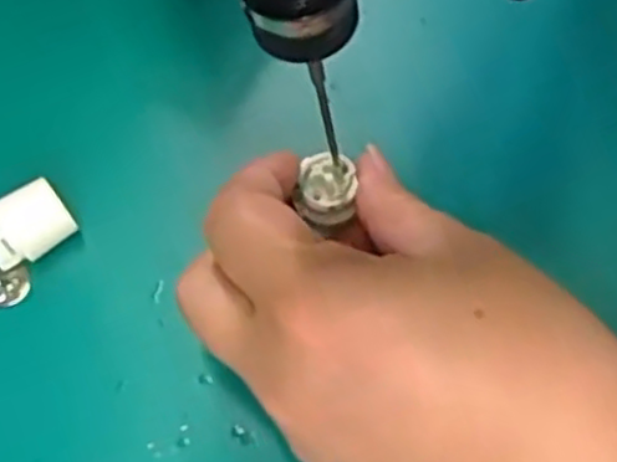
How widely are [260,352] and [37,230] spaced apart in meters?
0.099

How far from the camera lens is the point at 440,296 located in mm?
194

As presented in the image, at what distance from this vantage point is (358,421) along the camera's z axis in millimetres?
194

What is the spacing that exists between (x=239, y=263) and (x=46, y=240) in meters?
0.087

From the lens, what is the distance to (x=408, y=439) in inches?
7.49

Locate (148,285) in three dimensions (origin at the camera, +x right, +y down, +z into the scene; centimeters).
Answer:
(-5.1, 1.7, 27.6)

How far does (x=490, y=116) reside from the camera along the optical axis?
31.3cm

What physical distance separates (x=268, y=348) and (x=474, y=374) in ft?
0.162

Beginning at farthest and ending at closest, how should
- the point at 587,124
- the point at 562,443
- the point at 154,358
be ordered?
1. the point at 587,124
2. the point at 154,358
3. the point at 562,443

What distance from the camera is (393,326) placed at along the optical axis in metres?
0.188

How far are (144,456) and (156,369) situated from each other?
0.026 m

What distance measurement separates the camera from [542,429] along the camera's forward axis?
180mm

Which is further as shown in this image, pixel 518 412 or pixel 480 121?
pixel 480 121

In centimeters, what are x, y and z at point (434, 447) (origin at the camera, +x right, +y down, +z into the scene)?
(2.8, 4.8, 18.8)

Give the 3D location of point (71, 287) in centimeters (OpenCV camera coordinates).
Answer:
(-7.6, 1.8, 27.9)

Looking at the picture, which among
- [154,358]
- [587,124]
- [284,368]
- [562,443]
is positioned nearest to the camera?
[562,443]

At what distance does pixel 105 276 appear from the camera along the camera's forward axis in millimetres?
278

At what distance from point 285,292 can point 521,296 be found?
5.5 centimetres

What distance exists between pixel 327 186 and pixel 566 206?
94mm

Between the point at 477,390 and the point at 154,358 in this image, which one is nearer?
the point at 477,390

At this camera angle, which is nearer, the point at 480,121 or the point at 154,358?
the point at 154,358

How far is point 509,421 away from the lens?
0.182 meters

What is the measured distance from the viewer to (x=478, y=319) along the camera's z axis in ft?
0.627
